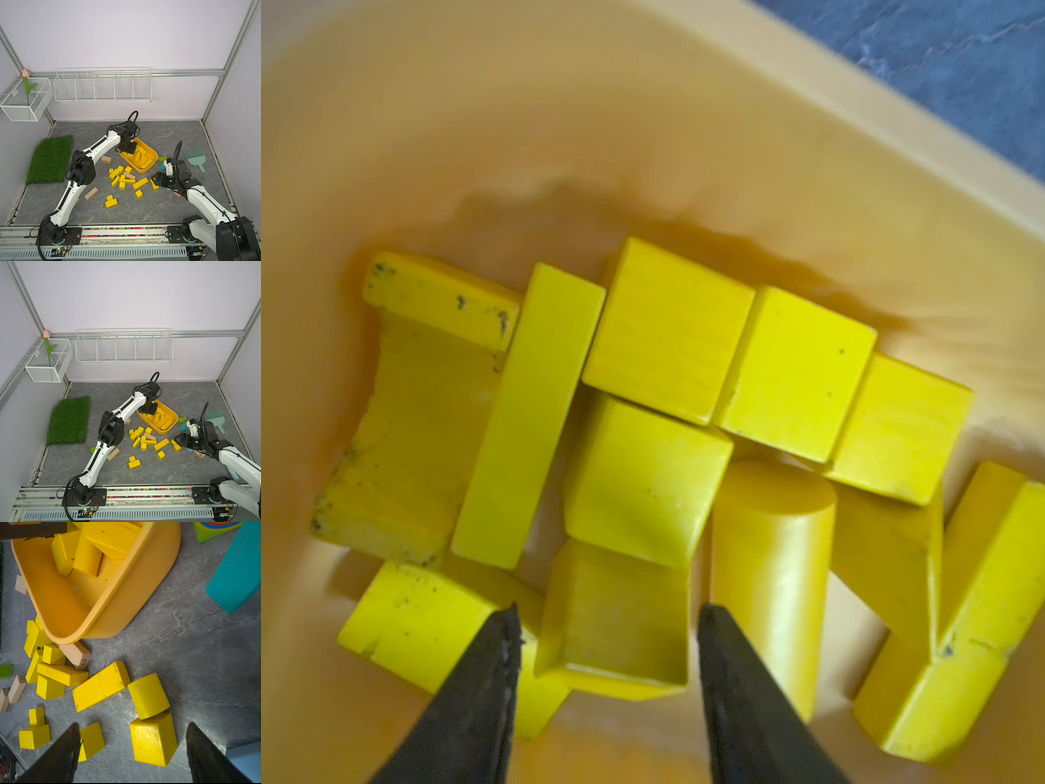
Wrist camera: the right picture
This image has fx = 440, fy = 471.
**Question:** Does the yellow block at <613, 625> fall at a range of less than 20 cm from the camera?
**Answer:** Yes.

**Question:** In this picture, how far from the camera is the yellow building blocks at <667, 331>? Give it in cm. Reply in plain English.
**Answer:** Relative to the camera, the yellow building blocks at <667, 331> sits at a depth of 9.2 cm.

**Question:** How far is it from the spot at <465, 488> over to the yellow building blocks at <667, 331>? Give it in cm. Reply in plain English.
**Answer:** In the real scene, the spot at <465, 488> and the yellow building blocks at <667, 331> are separated by 5.5 cm, point to point.

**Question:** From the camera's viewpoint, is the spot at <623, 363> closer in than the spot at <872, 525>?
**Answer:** Yes.

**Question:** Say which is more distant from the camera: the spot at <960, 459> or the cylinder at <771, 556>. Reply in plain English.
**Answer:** Checking the spot at <960, 459> against the cylinder at <771, 556>, the farther from the camera turns out to be the spot at <960, 459>.

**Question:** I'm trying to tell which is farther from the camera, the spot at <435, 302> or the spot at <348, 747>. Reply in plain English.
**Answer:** Of the spot at <435, 302> and the spot at <348, 747>, the one with the larger depth is the spot at <348, 747>.

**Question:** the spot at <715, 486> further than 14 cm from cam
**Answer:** No.

